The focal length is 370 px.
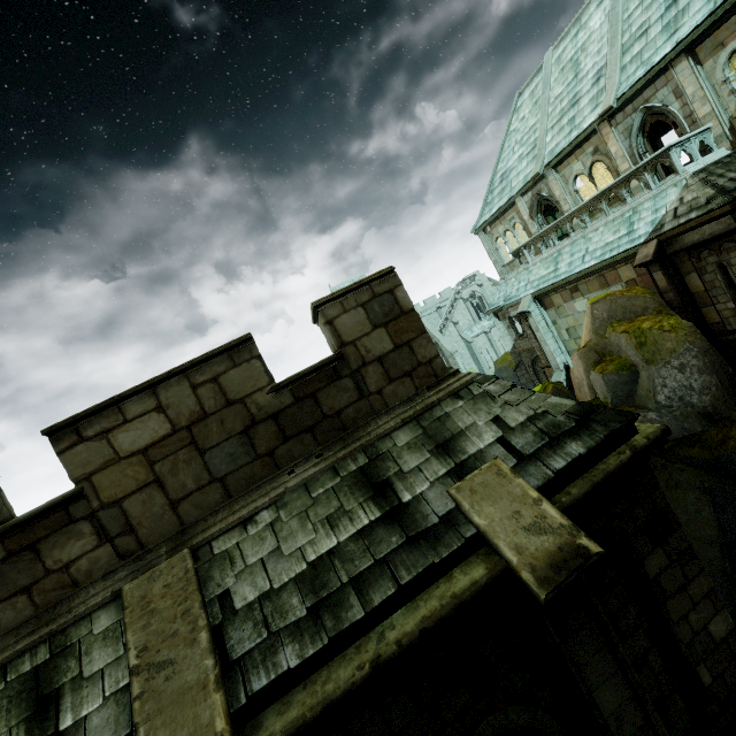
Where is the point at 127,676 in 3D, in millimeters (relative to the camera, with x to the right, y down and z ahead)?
(-2459, 3151, 3756)

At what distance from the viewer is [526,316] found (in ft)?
70.1

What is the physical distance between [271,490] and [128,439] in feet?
6.23

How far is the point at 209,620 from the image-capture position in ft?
13.1

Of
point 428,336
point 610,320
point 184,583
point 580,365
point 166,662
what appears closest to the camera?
point 166,662

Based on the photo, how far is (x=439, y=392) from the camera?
547 centimetres

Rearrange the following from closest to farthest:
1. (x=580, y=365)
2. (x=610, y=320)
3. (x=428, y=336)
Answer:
(x=428, y=336), (x=610, y=320), (x=580, y=365)

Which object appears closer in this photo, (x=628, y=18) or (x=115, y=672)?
(x=115, y=672)

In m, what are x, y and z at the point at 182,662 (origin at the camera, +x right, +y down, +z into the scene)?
(-1.87, 2.97, 3.71)

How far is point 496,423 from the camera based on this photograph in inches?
199

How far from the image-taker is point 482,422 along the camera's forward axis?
5090mm

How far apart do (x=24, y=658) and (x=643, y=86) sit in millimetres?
22450

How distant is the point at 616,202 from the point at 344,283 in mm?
37223

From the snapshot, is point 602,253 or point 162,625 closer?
point 162,625

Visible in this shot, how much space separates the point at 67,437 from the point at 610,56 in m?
22.9

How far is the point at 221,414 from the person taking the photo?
4.90m

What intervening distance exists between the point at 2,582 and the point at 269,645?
322 centimetres

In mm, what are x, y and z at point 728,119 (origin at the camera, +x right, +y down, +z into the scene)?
(12468, -8610, 12727)

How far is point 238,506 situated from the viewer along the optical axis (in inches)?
187

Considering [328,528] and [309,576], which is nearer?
[309,576]

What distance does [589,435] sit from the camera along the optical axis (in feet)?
15.5

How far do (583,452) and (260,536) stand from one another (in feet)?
13.5

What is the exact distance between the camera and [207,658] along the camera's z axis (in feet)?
12.2
